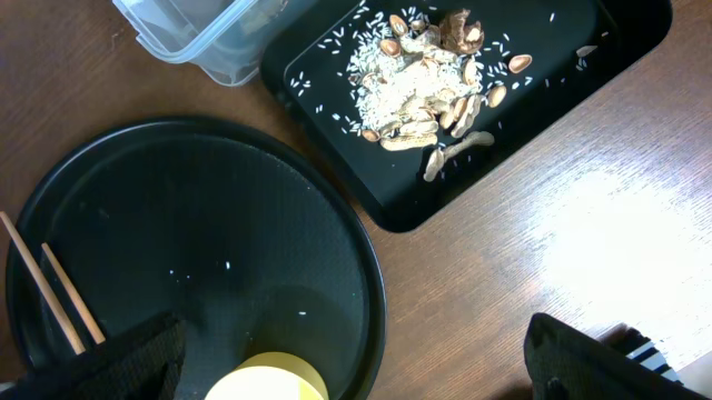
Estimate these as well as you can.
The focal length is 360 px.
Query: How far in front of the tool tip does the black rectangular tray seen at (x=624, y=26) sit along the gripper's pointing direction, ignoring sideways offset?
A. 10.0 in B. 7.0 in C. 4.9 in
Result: A
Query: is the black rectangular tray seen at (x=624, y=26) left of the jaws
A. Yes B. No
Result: B
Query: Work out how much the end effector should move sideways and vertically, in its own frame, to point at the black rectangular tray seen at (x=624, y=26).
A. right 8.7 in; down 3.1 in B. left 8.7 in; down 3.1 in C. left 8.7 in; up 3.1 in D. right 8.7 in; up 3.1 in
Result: D
